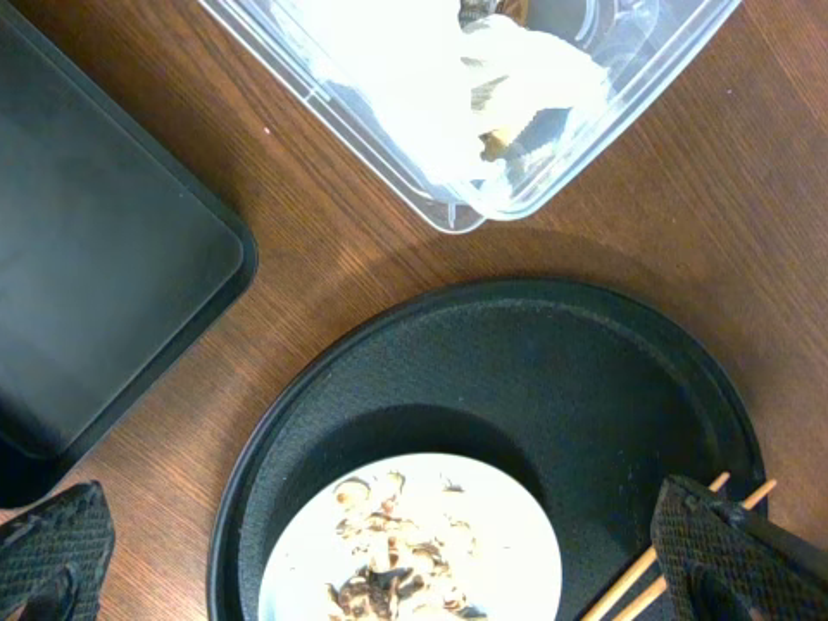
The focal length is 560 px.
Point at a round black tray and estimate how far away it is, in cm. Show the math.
Position in the image: (533, 376)
Edge pixels: (244, 450), (758, 448)
Size in the image = sqrt((758 - 244)^2 + (450 - 448)^2) = 514 px
True size ≈ 33.4 cm
Distance = focal length * true size / size in the image = 560 * 33.4 / 514 = 36.4 cm
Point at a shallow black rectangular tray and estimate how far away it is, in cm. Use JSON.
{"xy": [47, 259], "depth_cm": 29.1}
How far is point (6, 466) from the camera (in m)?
0.295
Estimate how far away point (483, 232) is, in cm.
33.3
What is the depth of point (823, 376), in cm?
39.3
